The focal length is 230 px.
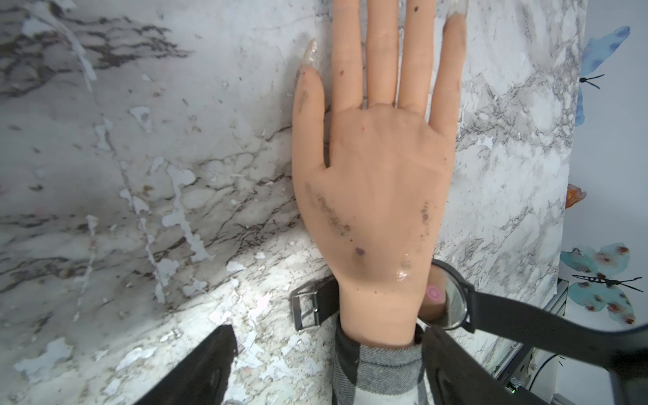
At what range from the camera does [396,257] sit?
0.392ft

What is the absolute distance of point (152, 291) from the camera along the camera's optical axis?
10.3 centimetres

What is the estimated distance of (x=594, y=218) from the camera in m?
0.445

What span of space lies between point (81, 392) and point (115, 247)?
59 mm

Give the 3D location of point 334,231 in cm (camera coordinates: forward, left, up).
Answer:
(11.8, -0.4, -1.2)

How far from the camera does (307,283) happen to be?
14.6cm

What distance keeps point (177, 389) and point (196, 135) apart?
0.089 meters

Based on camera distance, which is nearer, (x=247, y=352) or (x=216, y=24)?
(x=216, y=24)

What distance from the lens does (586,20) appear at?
1.133ft

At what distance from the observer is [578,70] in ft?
1.170

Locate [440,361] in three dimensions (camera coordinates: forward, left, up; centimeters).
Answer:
(7.6, -3.8, -4.9)

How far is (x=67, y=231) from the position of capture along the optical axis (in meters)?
0.086

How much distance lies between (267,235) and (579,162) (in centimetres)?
61.0

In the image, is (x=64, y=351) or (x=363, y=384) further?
(x=363, y=384)

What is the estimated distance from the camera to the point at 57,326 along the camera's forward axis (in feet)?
0.290

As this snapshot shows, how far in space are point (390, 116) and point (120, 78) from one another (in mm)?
117

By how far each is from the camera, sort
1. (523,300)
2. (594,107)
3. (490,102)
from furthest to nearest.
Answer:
(594,107), (523,300), (490,102)

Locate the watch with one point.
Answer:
[453,302]
